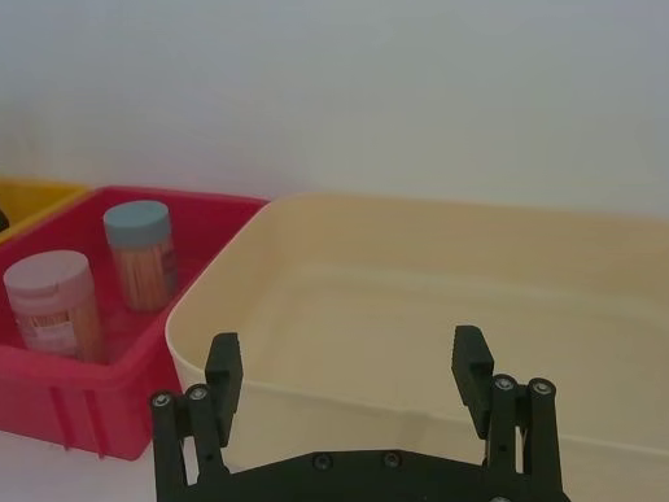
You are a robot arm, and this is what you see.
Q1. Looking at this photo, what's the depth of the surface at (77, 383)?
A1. about 26.9 cm

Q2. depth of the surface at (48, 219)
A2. about 42.4 cm

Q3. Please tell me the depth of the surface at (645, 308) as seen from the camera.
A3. about 41.4 cm

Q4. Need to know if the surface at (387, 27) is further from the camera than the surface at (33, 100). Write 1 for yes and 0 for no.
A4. 0

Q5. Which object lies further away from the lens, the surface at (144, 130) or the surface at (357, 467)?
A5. the surface at (144, 130)

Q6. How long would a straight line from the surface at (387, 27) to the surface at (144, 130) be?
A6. about 25.6 cm

